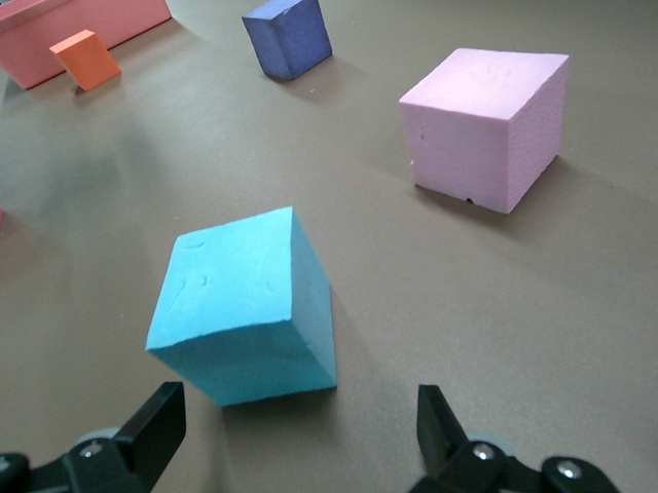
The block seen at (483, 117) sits 14.9 cm from the gripper's fingertips.
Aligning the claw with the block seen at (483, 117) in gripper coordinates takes 8.3 cm to the right and 11.8 cm up.
